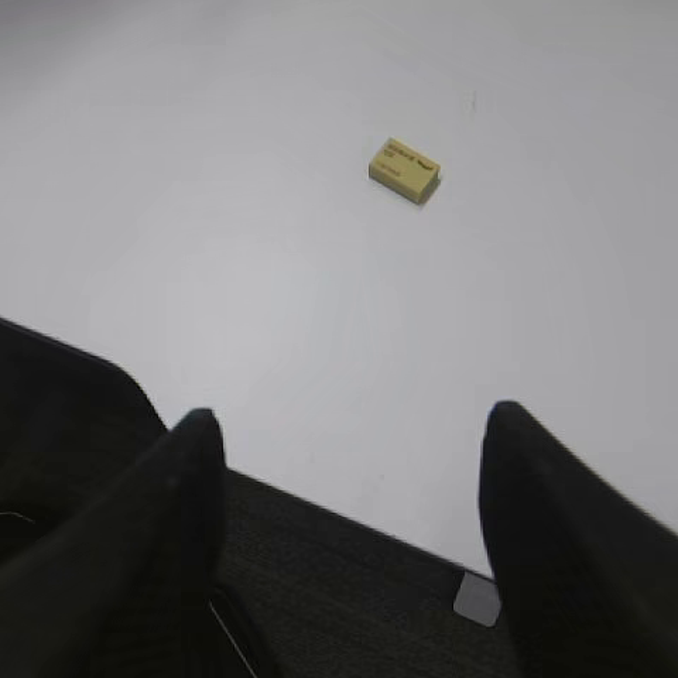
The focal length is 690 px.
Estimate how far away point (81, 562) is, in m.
0.074
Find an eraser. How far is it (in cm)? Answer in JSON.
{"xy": [406, 167], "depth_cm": 36.0}
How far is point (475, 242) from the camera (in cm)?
35.7
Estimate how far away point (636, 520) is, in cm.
8.4
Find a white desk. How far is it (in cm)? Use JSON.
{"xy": [588, 283], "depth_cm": 35.0}
